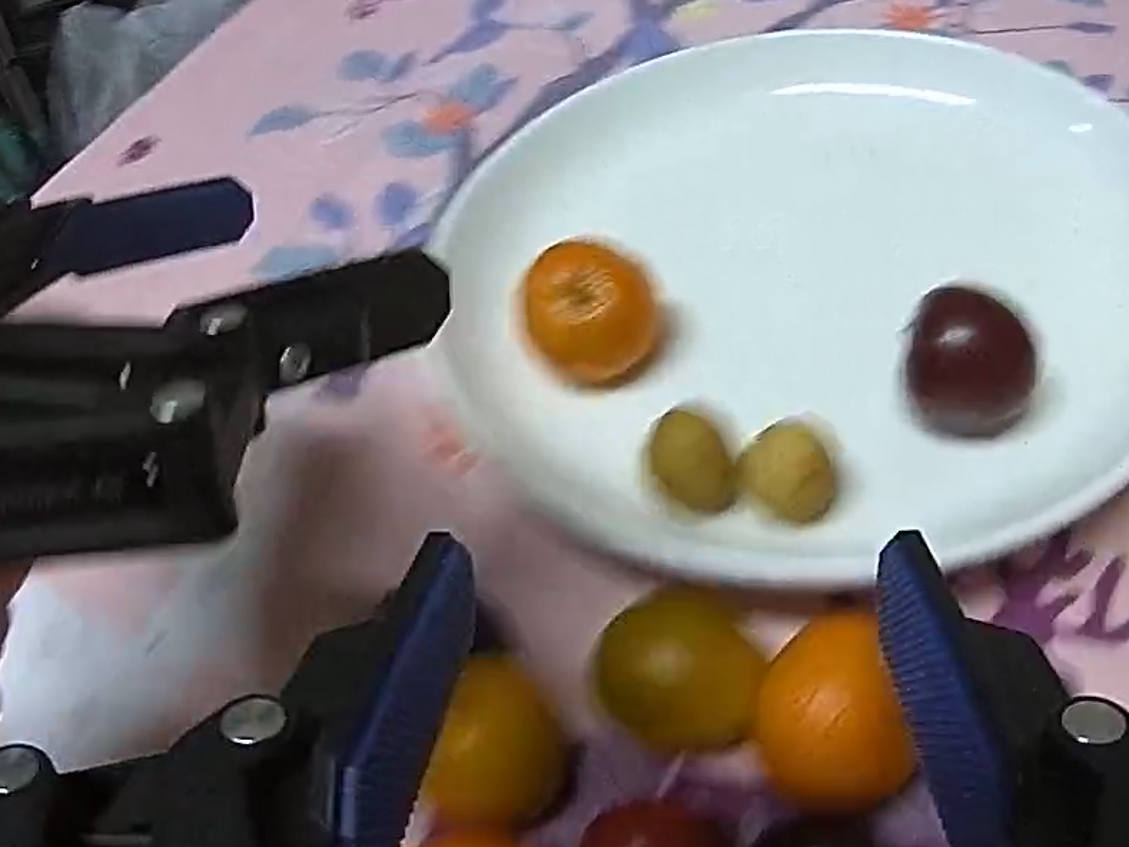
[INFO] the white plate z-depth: 34.1cm.
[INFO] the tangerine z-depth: 26.1cm.
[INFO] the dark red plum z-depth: 21.9cm.
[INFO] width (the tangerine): 4.7cm.
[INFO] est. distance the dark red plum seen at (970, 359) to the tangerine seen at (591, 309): 11.0cm.
